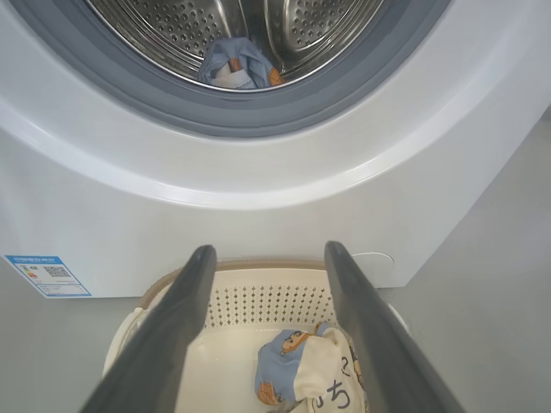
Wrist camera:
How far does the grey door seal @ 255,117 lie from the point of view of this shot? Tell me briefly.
Somewhere near 26.5 cm.
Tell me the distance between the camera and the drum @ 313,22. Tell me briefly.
52.0 cm or so.
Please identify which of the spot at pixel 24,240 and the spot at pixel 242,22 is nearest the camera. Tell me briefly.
The spot at pixel 24,240 is in front.
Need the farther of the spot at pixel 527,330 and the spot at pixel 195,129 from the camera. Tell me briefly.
The farther one is the spot at pixel 527,330.
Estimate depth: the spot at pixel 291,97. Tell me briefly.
Looks like 26.0 cm.
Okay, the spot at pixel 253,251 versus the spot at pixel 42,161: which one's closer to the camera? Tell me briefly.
The spot at pixel 42,161 is nearer.
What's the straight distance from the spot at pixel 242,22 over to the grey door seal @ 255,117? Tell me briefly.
Around 34.8 cm.
